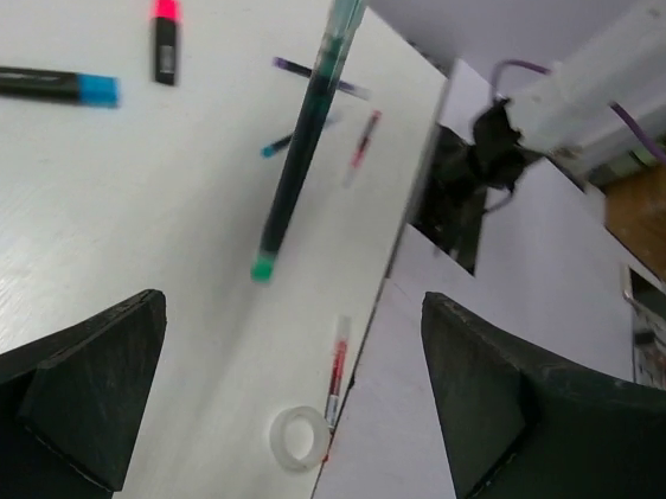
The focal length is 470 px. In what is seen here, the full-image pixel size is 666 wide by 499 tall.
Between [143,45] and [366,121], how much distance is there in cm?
28.7

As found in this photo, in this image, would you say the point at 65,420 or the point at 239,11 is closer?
the point at 65,420

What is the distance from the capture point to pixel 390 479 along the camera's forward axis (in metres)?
0.452

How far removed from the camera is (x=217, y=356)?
1.311 ft

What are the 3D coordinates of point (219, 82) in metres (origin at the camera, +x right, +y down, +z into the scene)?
(-0.125, -0.184, 0.506)

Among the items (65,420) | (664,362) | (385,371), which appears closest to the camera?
(65,420)

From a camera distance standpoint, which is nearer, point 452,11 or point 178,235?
point 178,235

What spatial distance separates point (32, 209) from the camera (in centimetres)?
35.6

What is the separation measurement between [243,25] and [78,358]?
0.553 metres

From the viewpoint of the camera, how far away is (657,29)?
39.7 centimetres

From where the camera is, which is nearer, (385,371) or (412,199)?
(385,371)

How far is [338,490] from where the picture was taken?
1.373 feet

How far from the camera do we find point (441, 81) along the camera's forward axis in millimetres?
760

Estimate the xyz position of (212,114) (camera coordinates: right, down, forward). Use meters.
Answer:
(-0.127, -0.143, 0.486)

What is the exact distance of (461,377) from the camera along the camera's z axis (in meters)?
0.110

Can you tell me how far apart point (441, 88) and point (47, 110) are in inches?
22.50

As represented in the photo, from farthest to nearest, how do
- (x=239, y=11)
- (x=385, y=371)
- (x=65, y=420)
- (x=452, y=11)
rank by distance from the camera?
(x=452, y=11) > (x=239, y=11) > (x=385, y=371) > (x=65, y=420)

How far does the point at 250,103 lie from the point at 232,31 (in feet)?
0.329

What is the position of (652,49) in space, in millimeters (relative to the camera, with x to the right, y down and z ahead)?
(270, -170, 405)

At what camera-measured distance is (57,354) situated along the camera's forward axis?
0.289 feet

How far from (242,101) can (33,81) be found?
20.6 cm

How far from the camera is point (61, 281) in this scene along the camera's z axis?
0.349 metres

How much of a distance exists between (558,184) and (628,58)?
0.466 meters
